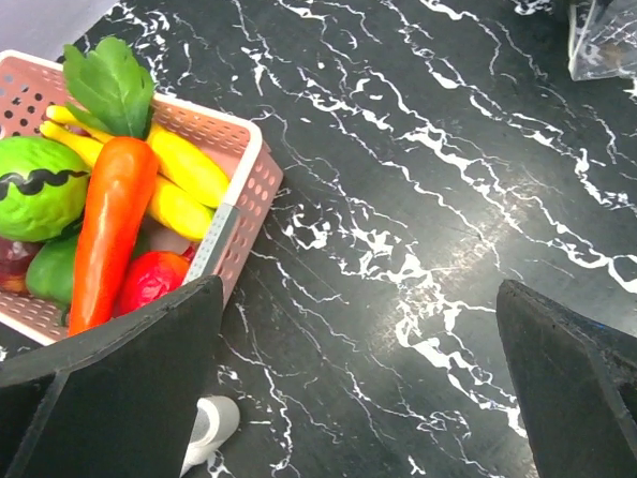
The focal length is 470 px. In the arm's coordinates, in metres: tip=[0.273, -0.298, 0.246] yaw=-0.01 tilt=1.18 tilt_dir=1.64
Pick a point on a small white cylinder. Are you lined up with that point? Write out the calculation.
Small white cylinder: at (208, 424)
Spot straight below the gripper: (417, 341)
Gap right in the picture ≈ -0.147 m
Gap up in the picture ≈ -0.060 m
Picture right, in the arm's axes = (cos(yaw), sin(yaw)) = (cos(-0.01), sin(-0.01)) = (1.000, -0.010)
Picture up, in the arm's axes = (-sin(yaw), cos(yaw)) = (0.010, 1.000)
Move = gap right · picture right + gap up · picture up = -0.147 · (1.000, -0.010) + (-0.060) · (0.010, 1.000) = (-0.148, -0.059) m
Target = tip + move = (0.273, -0.298) + (-0.148, -0.059) = (0.125, -0.357) m
Length of the move = √((-0.148)² + (-0.059)²) = 0.159 m
Lined up (within 0.02 m)? 0.159 ≥ 0.02, so no
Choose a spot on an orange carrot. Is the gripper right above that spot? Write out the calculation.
Orange carrot: at (113, 220)
Spot straight below the gripper: (417, 341)
Gap right in the picture ≈ -0.214 m
Gap up in the picture ≈ 0.084 m
Picture right, in the arm's axes = (cos(yaw), sin(yaw)) = (cos(-0.01), sin(-0.01)) = (1.000, -0.010)
Picture up, in the arm's axes = (-sin(yaw), cos(yaw)) = (0.010, 1.000)
Move = gap right · picture right + gap up · picture up = -0.214 · (1.000, -0.010) + 0.084 · (0.010, 1.000) = (-0.213, 0.086) m
Target = tip + move = (0.273, -0.298) + (-0.213, 0.086) = (0.060, -0.212) m
Length of the move = √((-0.213)² + 0.086²) = 0.230 m
Lined up (within 0.02 m)? 0.230 ≥ 0.02, so no
